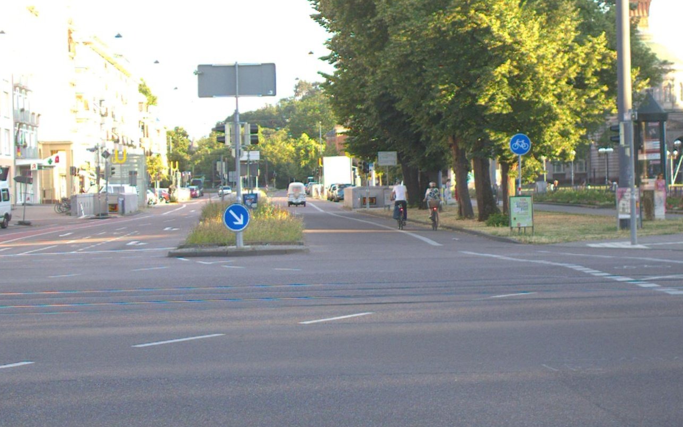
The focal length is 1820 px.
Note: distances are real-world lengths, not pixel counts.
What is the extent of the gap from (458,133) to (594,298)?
5140 centimetres

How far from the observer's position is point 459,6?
197 feet

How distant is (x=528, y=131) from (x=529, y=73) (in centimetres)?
429

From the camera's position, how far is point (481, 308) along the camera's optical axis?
21.6 m

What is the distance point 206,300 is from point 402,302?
2785 millimetres

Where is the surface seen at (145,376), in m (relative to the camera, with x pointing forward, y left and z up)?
(14.95, 1.62, -1.34)

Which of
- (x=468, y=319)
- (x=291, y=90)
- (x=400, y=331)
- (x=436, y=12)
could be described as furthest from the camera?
(x=436, y=12)

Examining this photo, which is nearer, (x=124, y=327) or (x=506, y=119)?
(x=124, y=327)

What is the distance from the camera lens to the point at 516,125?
6002cm

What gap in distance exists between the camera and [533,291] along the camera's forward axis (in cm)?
2401

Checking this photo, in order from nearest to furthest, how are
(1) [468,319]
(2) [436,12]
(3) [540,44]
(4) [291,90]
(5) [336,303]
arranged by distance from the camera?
1. (1) [468,319]
2. (5) [336,303]
3. (4) [291,90]
4. (3) [540,44]
5. (2) [436,12]

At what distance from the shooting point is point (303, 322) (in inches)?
790

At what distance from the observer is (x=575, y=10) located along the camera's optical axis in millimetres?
60655

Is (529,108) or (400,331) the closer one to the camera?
(400,331)

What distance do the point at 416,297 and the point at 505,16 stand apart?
35.2m

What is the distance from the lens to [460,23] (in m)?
59.0

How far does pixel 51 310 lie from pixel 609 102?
130ft

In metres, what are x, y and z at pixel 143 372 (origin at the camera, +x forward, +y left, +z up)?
(15.28, 1.67, -1.34)

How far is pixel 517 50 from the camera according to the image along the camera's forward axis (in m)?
57.3

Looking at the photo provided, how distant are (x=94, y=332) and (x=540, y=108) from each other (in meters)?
41.5

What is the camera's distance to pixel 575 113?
5767 cm

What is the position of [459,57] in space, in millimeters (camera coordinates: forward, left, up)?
(60476, -3920, 5140)

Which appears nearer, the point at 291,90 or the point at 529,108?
the point at 291,90
